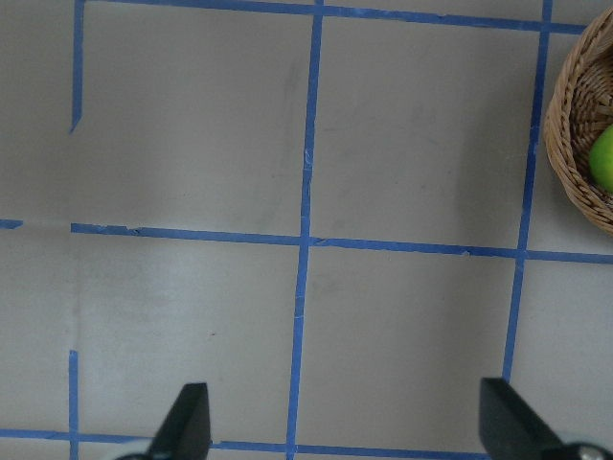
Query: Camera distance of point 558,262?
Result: 487 millimetres
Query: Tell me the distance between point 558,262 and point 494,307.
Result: 85 millimetres
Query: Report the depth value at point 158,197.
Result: 473 millimetres
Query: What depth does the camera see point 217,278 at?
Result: 484 millimetres
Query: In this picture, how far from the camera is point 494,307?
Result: 492 millimetres
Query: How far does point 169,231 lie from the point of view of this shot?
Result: 477 millimetres
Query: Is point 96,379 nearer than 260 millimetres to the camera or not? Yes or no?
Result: no
